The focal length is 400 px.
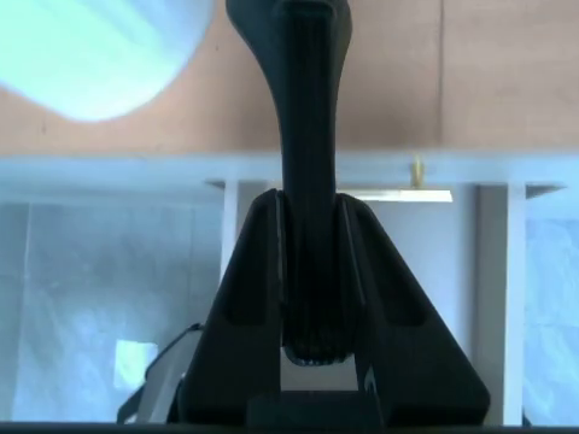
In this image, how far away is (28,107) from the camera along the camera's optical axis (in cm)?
29.1

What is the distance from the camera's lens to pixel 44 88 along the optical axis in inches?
9.22

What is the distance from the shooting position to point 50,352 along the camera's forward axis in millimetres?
1231

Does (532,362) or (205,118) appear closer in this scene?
(205,118)

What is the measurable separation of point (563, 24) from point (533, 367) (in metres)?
0.963

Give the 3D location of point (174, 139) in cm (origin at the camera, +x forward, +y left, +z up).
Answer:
(26.1, 7.7, 5.2)

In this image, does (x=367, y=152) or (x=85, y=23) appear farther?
(x=367, y=152)

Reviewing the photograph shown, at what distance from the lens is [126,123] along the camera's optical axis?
267 millimetres

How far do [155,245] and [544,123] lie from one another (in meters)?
1.102

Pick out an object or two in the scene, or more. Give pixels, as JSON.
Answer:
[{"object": "black utensil", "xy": [300, 72]}]

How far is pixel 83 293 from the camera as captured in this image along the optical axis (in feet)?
3.970

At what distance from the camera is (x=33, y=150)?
291mm

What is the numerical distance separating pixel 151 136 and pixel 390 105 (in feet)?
0.515

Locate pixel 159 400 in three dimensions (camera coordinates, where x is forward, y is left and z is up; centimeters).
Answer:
(85.3, 28.5, -40.4)

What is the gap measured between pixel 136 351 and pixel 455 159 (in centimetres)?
117.0

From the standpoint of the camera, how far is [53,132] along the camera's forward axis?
280 mm

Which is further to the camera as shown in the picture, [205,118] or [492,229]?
[492,229]

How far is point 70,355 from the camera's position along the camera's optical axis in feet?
3.996
